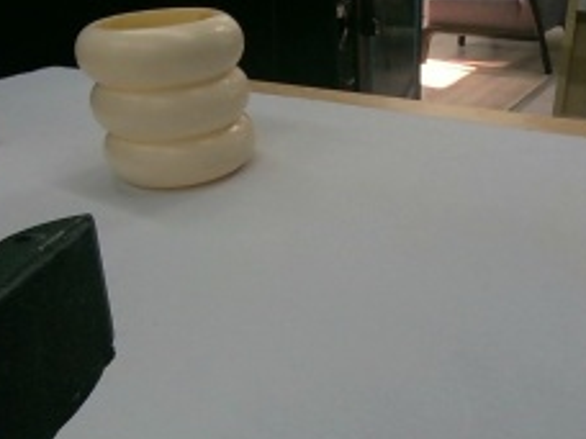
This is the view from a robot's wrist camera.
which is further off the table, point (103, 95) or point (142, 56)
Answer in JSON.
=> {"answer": "point (142, 56)"}
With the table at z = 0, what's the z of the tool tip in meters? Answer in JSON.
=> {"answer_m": 0.086}
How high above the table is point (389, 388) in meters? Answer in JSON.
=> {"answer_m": 0.000}
